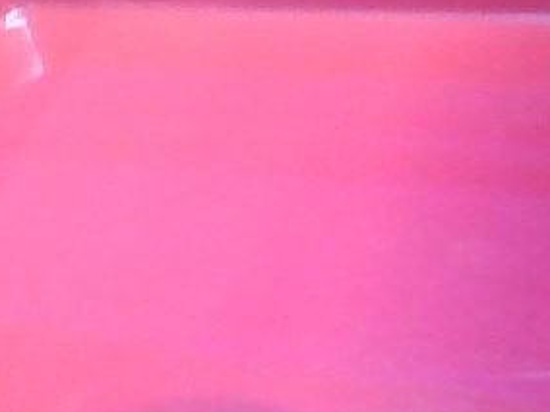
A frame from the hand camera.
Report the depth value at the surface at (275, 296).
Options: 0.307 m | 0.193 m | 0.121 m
0.193 m
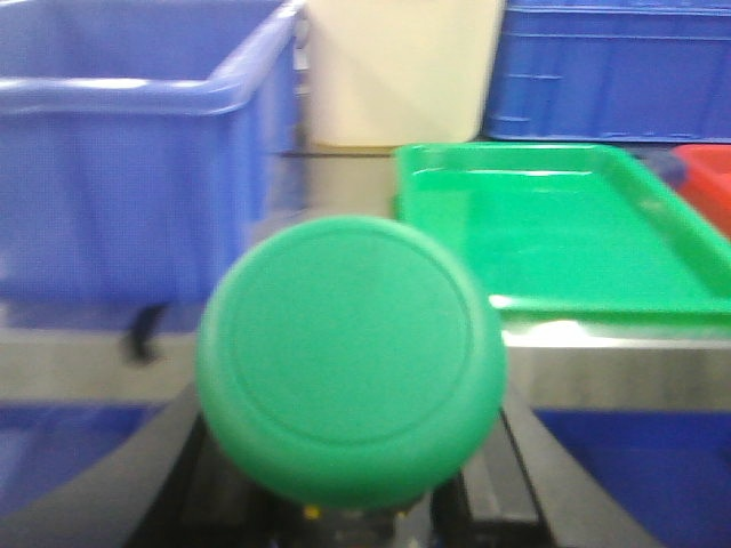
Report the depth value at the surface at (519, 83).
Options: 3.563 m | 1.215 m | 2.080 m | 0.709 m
0.709 m
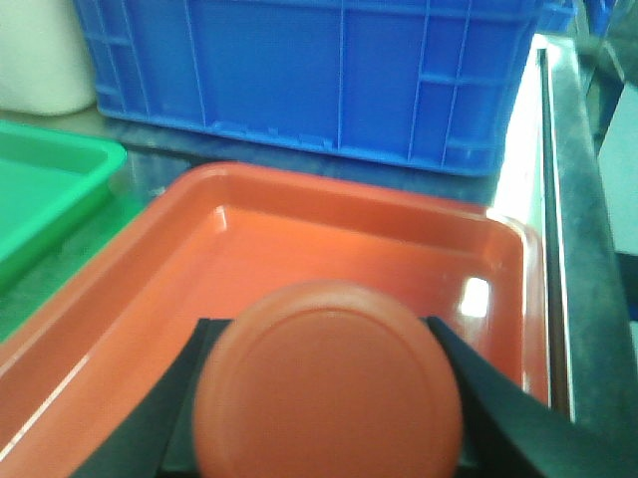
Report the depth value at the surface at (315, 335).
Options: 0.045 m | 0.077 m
0.077 m
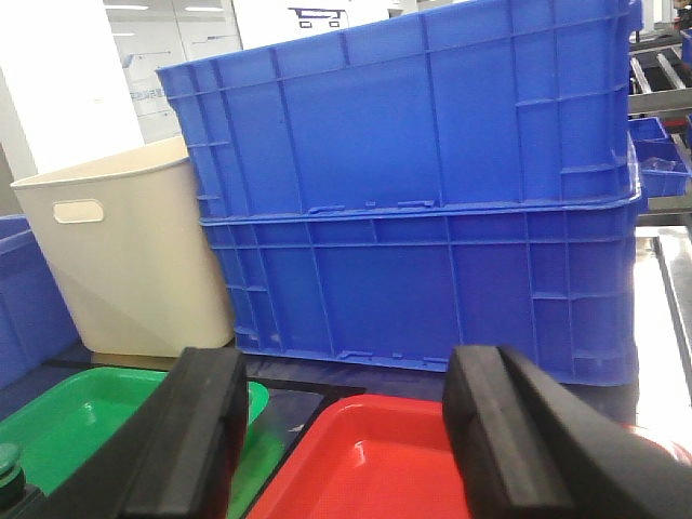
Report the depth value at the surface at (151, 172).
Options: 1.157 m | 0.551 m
0.551 m
